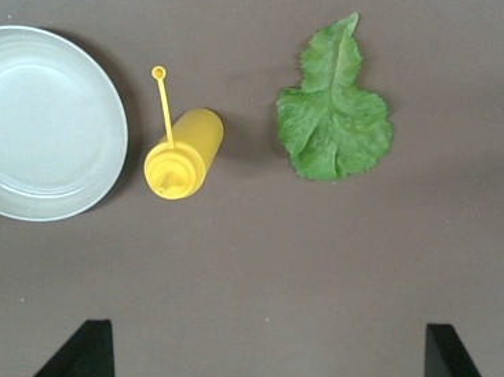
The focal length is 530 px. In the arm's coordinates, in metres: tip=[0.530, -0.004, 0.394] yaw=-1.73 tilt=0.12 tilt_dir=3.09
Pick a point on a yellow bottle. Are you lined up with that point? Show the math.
Yellow bottle: at (178, 161)
Where the gripper would land: (289, 115)
Gap right in the image ≈ -0.083 m
Gap up in the image ≈ -0.011 m
Image right, in the arm's axes = (cos(yaw), sin(yaw)) = (cos(-1.73), sin(-1.73)) = (-0.159, -0.987)
Image up, in the arm's axes = (-sin(yaw), cos(yaw)) = (0.987, -0.159)
Move = gap right × image right + gap up × image up = -0.083 × (-0.159, -0.987) + (-0.011) × (0.987, -0.159) = (0.002, 0.084) m
New position = tip + move = (0.530, -0.004) + (0.002, 0.084) = (0.532, 0.080) m
Distance to move = √(0.002² + 0.084²) = 0.084 m
Lined up (within 0.02 m)? 0.084 ≥ 0.02, so no
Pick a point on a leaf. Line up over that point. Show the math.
Leaf: at (335, 127)
Where the gripper would land: (289, 115)
Gap right in the image ≈ 0.045 m
Gap up in the image ≈ -0.014 m
Image right, in the arm's axes = (cos(yaw), sin(yaw)) = (cos(-1.73), sin(-1.73)) = (-0.159, -0.987)
Image up, in the arm's axes = (-sin(yaw), cos(yaw)) = (0.987, -0.159)
Move = gap right × image right + gap up × image up = 0.045 × (-0.159, -0.987) + (-0.014) × (0.987, -0.159) = (-0.021, -0.042) m
New position = tip + move = (0.530, -0.004) + (-0.021, -0.042) = (0.509, -0.046) m
Distance to move = √((-0.021)² + (-0.042)²) = 0.047 m
Lined up before the move (within 0.02 m)? 0.047 ≥ 0.02, so no
